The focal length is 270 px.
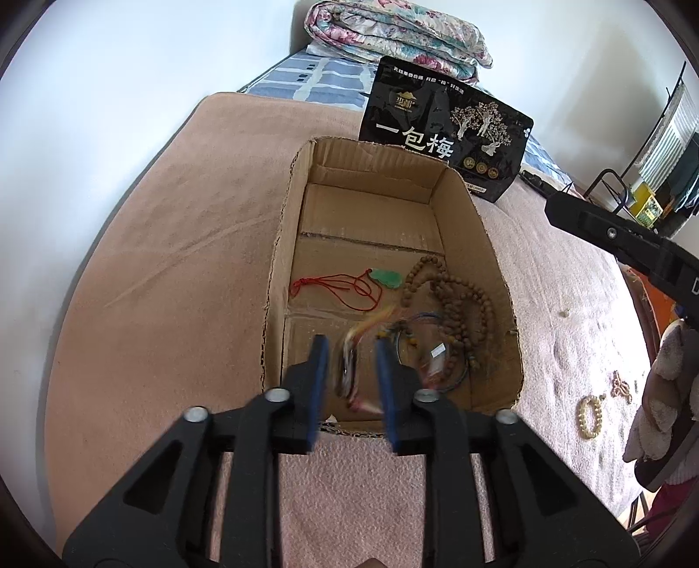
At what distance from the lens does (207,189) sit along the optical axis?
0.869ft

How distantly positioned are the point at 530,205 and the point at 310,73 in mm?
676

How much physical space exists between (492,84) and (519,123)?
1400mm

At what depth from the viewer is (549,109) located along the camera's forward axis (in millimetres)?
1151

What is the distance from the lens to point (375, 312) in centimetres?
22.2

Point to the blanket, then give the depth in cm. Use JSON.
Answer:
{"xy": [153, 262], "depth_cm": 20.4}

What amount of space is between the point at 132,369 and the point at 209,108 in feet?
1.369

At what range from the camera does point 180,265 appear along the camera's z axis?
20.9 centimetres

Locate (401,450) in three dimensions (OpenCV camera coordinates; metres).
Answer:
(0.015, 0.050, 0.064)

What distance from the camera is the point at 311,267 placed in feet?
0.769

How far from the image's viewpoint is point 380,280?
0.784 feet

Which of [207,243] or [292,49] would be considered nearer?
[207,243]

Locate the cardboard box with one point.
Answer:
(280,271)

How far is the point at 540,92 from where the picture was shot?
3.531ft

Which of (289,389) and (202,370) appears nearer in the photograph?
(289,389)

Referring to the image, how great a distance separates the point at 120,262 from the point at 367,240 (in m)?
0.253

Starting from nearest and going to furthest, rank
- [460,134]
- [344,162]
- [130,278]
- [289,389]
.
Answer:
[289,389]
[130,278]
[344,162]
[460,134]

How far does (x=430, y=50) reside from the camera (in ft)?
2.413

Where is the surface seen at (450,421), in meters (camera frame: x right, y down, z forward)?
(0.028, 0.042, 0.065)

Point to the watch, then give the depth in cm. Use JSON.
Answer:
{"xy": [350, 367], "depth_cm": 19.3}
